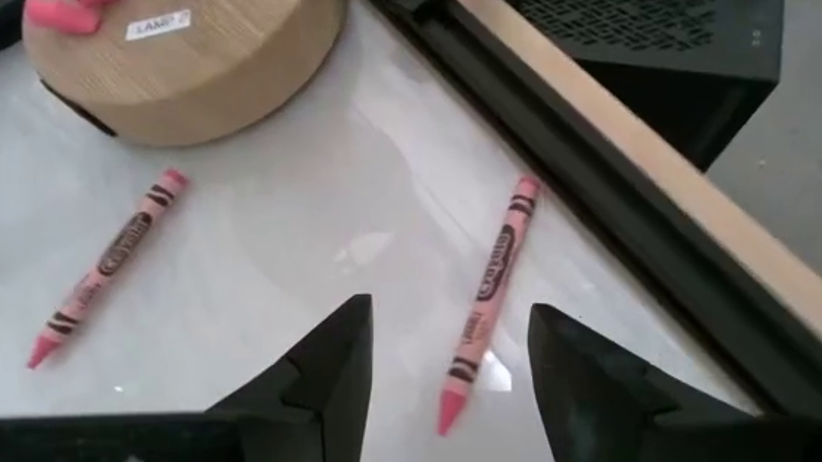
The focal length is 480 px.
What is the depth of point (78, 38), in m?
0.202
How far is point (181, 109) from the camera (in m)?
0.191
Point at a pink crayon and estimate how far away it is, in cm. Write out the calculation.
Pixel: (162, 194)
Edge pixels: (29, 367), (179, 173)
Size in pixels = sqrt((179 - 29)^2 + (367 - 173)^2) = 245 px
Actual size: about 9.5 cm
Distance = focal length * actual size / size in pixels = 480 * 9.5 / 245 = 18.6 cm
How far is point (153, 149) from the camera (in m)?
0.218
